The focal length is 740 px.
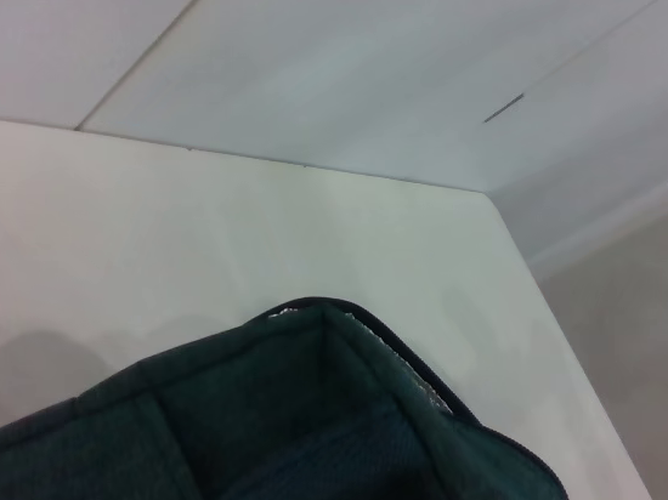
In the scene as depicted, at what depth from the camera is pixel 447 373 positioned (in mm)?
646

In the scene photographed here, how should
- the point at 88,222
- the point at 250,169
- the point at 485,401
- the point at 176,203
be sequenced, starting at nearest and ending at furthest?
the point at 88,222 < the point at 176,203 < the point at 250,169 < the point at 485,401

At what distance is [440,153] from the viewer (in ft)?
2.419

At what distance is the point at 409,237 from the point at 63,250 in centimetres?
38.6

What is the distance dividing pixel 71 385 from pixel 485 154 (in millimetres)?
544

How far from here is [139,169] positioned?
0.478 metres

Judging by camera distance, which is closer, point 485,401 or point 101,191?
point 101,191

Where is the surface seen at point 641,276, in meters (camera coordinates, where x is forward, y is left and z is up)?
(1.523, -0.626, -0.054)

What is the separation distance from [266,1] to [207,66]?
0.193 feet

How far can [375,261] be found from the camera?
2.123 feet

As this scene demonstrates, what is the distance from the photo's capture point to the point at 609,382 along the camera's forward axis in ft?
5.111

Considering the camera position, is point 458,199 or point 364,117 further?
point 458,199

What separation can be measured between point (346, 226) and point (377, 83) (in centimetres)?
14.0

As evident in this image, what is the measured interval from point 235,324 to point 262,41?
0.176m

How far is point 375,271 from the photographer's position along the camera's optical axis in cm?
63.9

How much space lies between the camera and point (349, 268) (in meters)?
0.609

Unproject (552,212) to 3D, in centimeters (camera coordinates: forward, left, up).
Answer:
(114.7, -33.5, 5.7)

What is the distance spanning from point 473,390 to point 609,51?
32.4 cm

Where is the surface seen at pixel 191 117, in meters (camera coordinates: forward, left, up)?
(0.487, 0.094, 0.087)

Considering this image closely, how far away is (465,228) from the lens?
0.829 m

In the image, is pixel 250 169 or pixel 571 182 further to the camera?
pixel 571 182

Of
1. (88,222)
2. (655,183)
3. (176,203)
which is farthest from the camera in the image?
(655,183)

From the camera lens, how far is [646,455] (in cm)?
151.9
